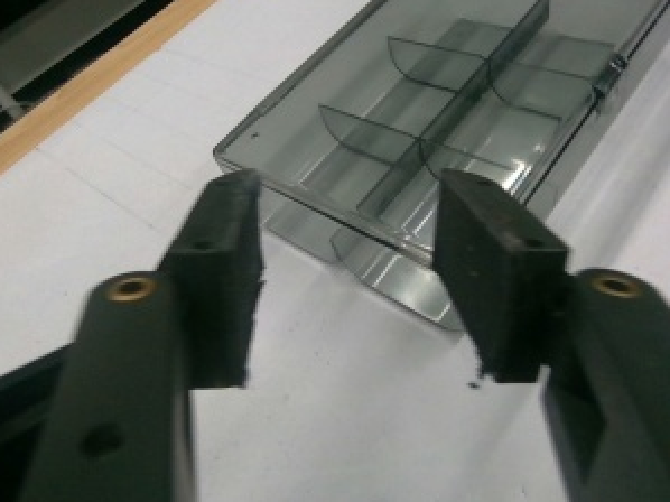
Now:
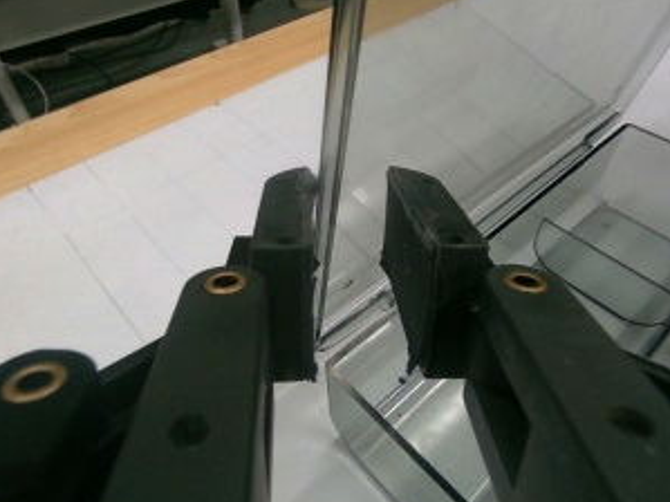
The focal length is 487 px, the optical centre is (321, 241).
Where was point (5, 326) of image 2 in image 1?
[41, 230]
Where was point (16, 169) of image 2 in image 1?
[29, 145]
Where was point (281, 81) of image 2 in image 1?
[206, 15]
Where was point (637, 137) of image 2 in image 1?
out of view
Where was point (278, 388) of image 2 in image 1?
hidden
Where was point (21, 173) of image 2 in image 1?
[33, 147]
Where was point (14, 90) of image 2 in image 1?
hidden
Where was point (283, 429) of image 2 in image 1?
hidden
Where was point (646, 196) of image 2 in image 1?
out of view
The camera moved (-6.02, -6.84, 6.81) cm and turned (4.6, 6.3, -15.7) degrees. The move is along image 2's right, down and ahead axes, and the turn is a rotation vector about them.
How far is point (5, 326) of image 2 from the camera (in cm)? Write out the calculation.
Same point in image 1: (41, 230)
Lens distortion: small
Without the rotation = (41, 230) rotated by (-4.6, -6.3, 15.7) degrees = (-24, 181)
Disparity in y = 181 - 326 = -145 px
Pixels from centre = 181 - 241 = -60 px
Depth = (focal length × move down - pixels from centre × move ahead) / disparity = (487 × (-6.84) - (-60) × 6.81) / (-145) = (-3331.08 - (-408.6)) / (-145) = -2922.48 / (-145) = 20.2 cm
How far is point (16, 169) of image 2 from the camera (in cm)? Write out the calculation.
Same point in image 1: (29, 145)
Lens distortion: small
Without the rotation = (29, 145) rotated by (-4.6, -6.3, 15.7) degrees = (-7, 93)
Disparity in y = 93 - 169 = -76 px
Pixels from centre = 93 - 241 = -148 px
Depth = (focal length × move down - pixels from centre × move ahead) / disparity = (487 × (-6.84) - (-148) × 6.81) / (-76) = (-3331.08 - (-1007.88)) / (-76) = -2323.2 / (-76) = 30.6 cm
